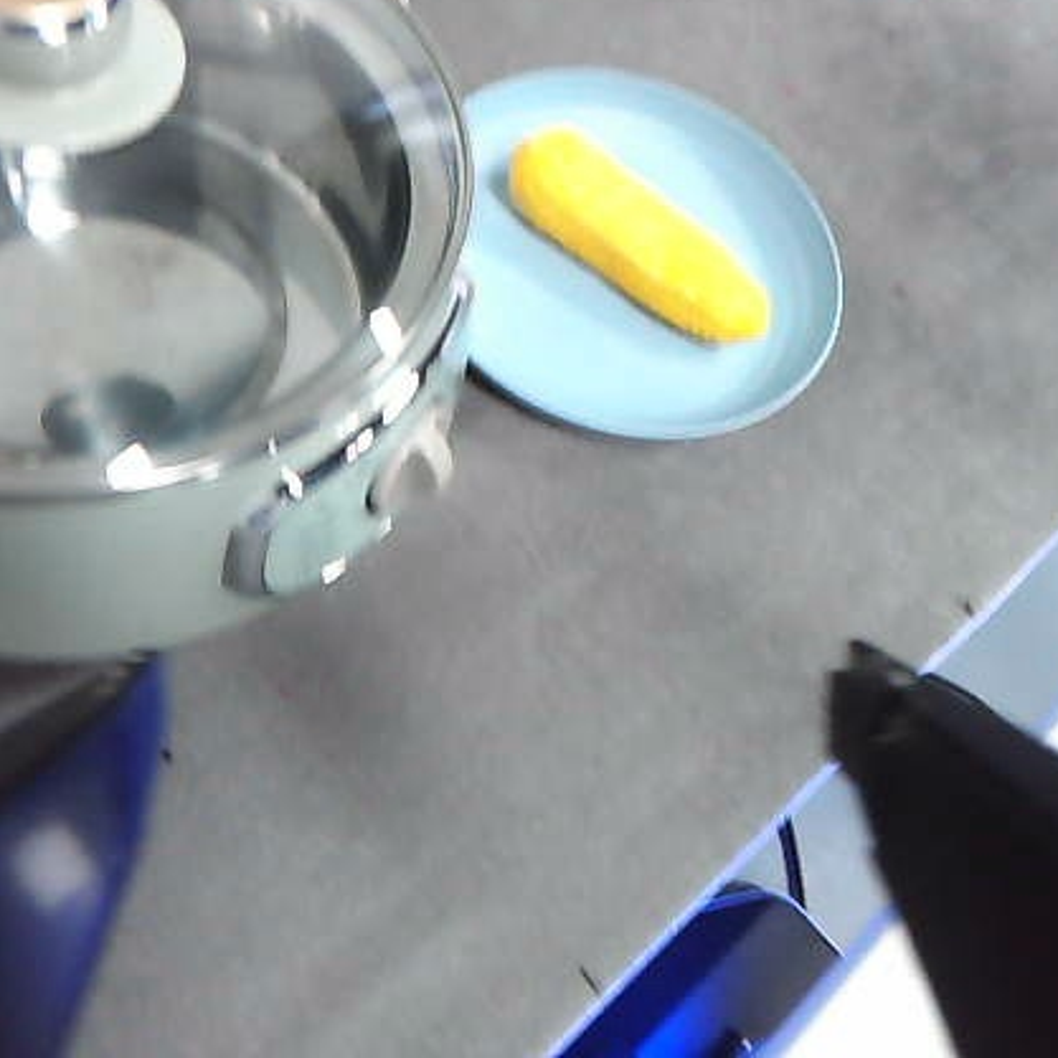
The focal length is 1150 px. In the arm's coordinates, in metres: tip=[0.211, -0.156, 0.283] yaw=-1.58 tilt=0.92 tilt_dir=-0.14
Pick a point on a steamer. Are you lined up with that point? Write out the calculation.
Steamer: at (54, 577)
Where the gripper would land if it went straight down: (351, 990)
Error right in the picture ≈ -0.093 m
Error up in the picture ≈ 0.089 m
Picture right, in the arm's axes = (cos(yaw), sin(yaw)) = (cos(-1.58), sin(-1.58)) = (-0.009, -1.000)
Picture up, in the arm's axes = (-sin(yaw), cos(yaw)) = (1.000, -0.009)
Move = error right * picture right + error up * picture up = -0.093 * (-0.009, -1.000) + 0.089 * (1.000, -0.009) = (0.090, 0.092) m
Goal = tip + move = (0.211, -0.156) + (0.090, 0.092) = (0.301, -0.064) m
Distance to move = sqrt(0.090^2 + 0.092^2) = 0.129 m
Lined up (within 0.02 m)? 0.129 >= 0.02, so no
